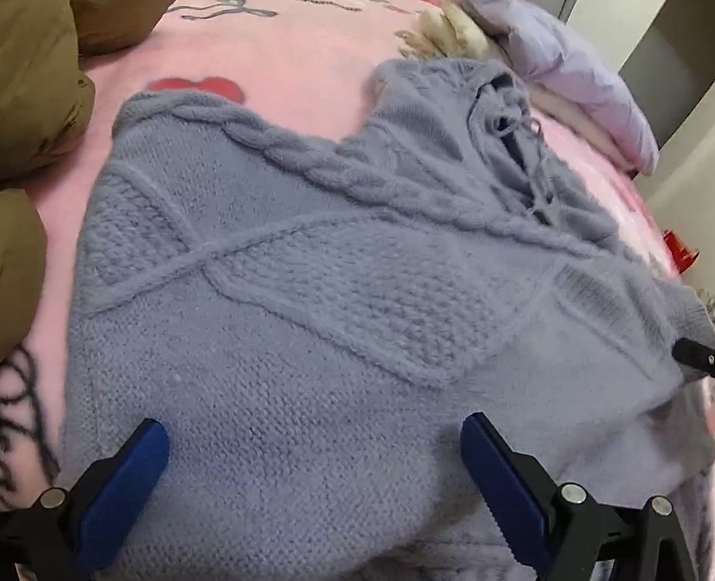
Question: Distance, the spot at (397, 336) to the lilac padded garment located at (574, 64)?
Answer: A string stretched from the spot at (397, 336) to the lilac padded garment located at (574, 64) would measure 56.9 centimeters.

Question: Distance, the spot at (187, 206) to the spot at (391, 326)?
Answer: A string stretched from the spot at (187, 206) to the spot at (391, 326) would measure 8.7 centimeters.

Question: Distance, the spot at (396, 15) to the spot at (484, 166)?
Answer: A string stretched from the spot at (396, 15) to the spot at (484, 166) would measure 57.6 centimeters.

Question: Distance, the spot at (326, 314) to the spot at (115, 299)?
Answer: A string stretched from the spot at (326, 314) to the spot at (115, 299) would measure 7.3 centimeters.

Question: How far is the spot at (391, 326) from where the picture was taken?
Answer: From where the picture was taken, the spot at (391, 326) is about 12.4 centimeters away.

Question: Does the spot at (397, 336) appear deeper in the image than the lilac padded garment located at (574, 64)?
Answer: no

